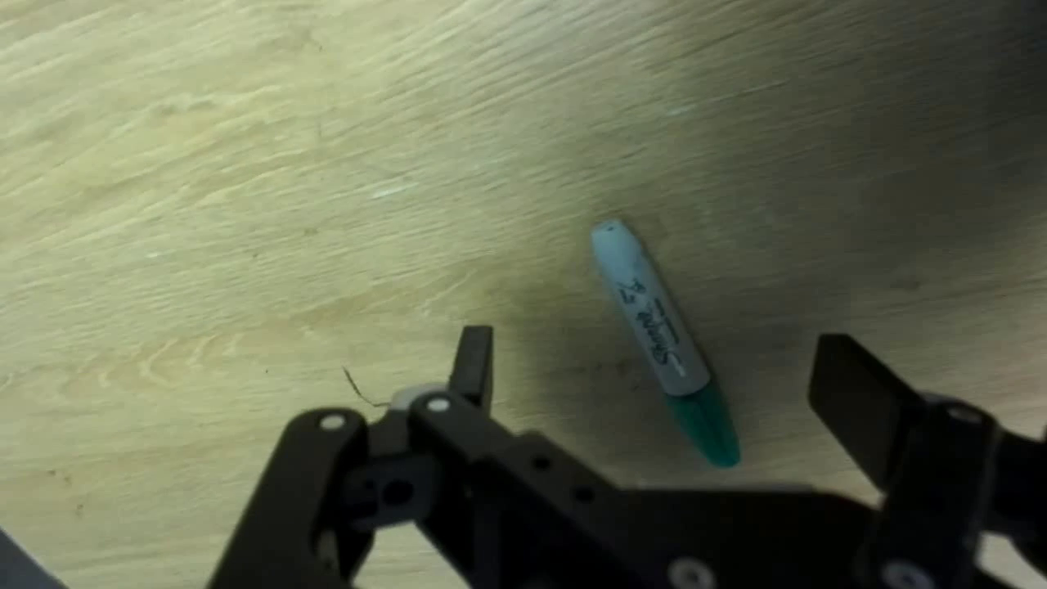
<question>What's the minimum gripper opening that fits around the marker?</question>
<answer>2.0 centimetres</answer>
